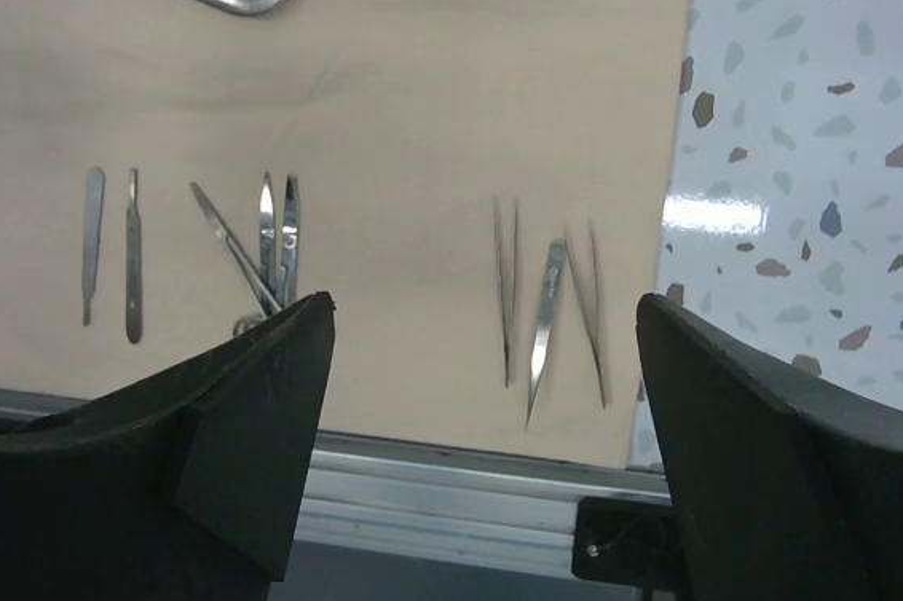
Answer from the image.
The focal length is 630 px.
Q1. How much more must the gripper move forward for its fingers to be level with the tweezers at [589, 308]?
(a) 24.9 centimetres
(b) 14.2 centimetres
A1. b

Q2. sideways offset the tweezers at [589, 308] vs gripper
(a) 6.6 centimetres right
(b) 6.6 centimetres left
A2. a

